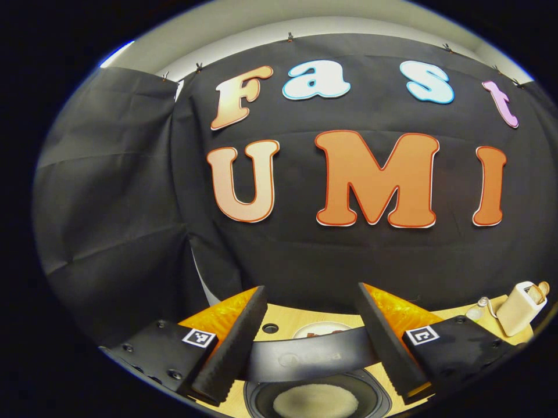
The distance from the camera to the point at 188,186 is 0.817m.
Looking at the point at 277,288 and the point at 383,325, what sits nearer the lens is the point at 383,325.
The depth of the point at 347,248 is 0.511m.
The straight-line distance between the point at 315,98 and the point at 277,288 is 0.804m.
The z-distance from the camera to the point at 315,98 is 0.479m.
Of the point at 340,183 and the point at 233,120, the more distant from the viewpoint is the point at 233,120.
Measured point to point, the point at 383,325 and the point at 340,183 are 0.453m apart.
